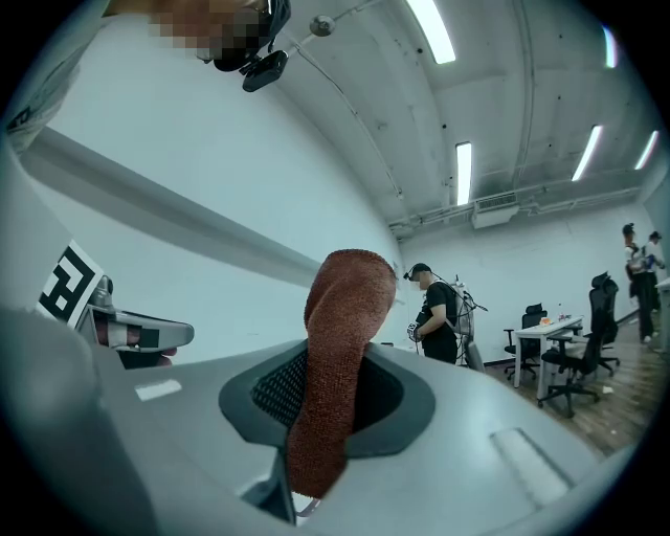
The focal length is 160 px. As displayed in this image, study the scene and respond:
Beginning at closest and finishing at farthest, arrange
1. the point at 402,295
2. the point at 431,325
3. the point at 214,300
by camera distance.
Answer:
the point at 214,300 < the point at 431,325 < the point at 402,295

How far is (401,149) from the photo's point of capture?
1.831 m

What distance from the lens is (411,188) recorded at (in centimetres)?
246.4

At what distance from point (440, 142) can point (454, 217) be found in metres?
1.932

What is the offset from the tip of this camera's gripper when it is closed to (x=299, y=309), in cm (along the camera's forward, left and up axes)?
(93.9, 23.2, -25.0)

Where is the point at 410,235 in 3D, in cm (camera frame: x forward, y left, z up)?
(349.3, -179.7, 71.3)

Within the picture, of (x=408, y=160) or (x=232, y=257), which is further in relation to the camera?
(x=408, y=160)

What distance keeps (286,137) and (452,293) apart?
184.6cm

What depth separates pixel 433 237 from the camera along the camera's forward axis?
10.569ft

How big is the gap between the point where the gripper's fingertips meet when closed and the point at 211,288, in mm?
771

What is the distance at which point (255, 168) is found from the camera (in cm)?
77.8

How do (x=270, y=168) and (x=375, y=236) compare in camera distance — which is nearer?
(x=270, y=168)

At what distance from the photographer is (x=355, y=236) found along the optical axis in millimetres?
1662

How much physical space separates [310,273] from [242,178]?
78.3cm

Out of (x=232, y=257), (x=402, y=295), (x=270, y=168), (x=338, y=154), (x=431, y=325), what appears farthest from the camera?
(x=402, y=295)

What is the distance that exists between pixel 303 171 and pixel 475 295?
11.478 ft

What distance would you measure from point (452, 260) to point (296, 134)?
11.314 ft

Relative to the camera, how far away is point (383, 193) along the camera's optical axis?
2464 millimetres

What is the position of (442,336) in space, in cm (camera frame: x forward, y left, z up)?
(103.1, -83.6, -55.6)

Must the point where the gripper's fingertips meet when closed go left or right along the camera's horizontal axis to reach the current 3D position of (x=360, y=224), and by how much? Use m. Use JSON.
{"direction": "right", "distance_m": 0.318}

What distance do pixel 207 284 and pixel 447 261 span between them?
375.5 cm

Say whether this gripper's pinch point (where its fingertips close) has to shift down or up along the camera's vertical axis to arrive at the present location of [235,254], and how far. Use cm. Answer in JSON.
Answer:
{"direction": "up", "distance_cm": 10.7}

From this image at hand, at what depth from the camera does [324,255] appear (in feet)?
3.689

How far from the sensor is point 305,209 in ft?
3.508

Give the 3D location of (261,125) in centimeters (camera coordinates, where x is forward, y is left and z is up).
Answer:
(84.7, 52.6, 100.1)

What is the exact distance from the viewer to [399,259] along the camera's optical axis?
3.364m

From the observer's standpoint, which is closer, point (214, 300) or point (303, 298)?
point (214, 300)
